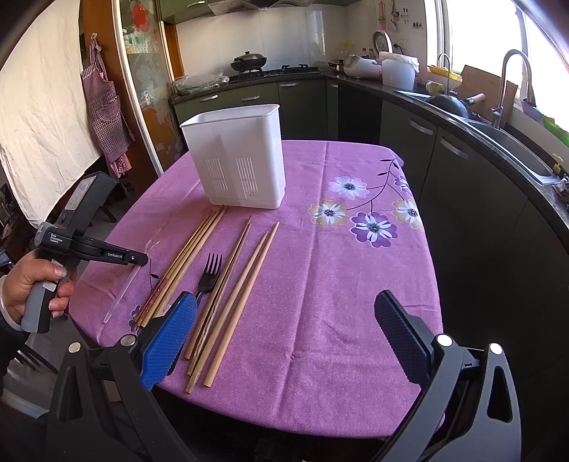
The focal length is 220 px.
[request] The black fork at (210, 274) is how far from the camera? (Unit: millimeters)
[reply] Roughly 274 millimeters
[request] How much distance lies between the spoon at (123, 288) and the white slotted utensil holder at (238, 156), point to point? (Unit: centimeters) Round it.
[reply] Roughly 27 centimeters
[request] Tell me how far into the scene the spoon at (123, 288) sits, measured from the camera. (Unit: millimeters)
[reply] Roughly 268 millimeters
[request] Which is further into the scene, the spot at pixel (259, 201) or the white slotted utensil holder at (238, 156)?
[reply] The spot at pixel (259, 201)
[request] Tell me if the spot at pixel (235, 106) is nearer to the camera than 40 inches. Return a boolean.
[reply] False
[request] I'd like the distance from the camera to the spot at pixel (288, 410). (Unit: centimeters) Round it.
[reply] Roughly 16 centimeters
